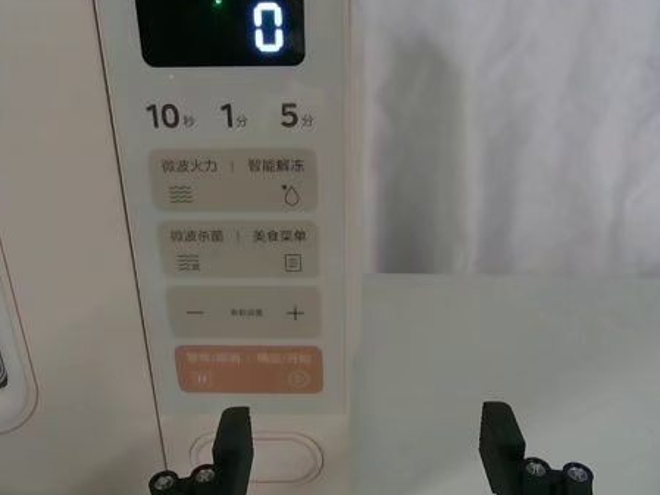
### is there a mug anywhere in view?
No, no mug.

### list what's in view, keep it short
Microwave with control panel, white fabric, pale flat surface, two black gripper fingers

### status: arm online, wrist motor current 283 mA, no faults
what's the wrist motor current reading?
283 mA

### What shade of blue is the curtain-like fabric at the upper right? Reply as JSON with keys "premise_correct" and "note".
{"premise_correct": false, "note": "The fabric isn't blue, it's white or pale grey."}

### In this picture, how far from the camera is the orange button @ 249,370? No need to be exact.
23 cm.

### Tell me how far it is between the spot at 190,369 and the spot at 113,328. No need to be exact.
3 cm.

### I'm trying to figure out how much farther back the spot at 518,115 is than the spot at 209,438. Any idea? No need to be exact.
27 cm.

